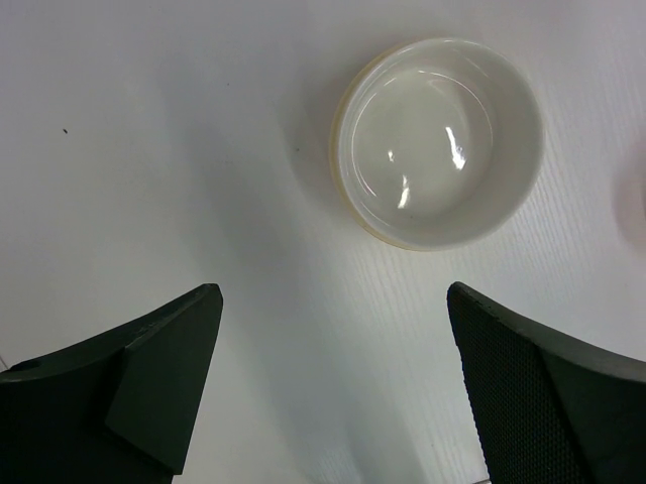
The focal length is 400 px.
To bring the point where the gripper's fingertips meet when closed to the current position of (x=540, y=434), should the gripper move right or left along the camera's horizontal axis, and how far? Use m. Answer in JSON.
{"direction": "right", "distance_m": 0.044}

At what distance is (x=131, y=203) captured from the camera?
10.44 inches

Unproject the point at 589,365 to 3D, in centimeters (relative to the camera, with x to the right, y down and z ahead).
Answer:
(4.9, 2.3, 7.3)

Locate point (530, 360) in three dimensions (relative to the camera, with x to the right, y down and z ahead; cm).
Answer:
(4.4, 2.6, 8.6)

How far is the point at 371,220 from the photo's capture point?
0.214 meters

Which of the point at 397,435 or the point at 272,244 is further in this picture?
the point at 397,435

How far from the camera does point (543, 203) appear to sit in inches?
10.42

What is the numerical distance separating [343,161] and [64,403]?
168mm

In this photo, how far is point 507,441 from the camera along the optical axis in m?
0.098

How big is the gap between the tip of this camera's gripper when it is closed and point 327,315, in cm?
14.0

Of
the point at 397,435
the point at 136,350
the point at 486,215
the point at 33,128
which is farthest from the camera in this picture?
the point at 397,435

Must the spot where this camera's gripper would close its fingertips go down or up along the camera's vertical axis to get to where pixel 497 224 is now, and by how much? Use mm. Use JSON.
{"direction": "up", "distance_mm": 29}

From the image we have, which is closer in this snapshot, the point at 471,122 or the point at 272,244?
the point at 471,122

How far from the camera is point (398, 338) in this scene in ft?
0.950

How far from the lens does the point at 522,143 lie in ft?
0.695

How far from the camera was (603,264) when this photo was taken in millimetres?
275

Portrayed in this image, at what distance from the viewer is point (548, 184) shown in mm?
261

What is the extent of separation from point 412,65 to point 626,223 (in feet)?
0.610

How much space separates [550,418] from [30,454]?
93mm

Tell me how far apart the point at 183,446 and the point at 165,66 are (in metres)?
0.222

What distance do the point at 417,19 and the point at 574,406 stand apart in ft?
0.771

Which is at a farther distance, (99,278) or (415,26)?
(99,278)

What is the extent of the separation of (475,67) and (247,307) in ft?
0.687

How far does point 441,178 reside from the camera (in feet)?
0.827

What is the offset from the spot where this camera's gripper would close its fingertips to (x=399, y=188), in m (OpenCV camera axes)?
(0.045, -0.054, 0.105)

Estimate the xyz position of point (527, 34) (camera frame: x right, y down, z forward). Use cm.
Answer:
(12.2, -12.8, 23.9)

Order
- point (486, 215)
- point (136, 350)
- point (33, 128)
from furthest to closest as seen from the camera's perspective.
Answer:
point (33, 128)
point (486, 215)
point (136, 350)
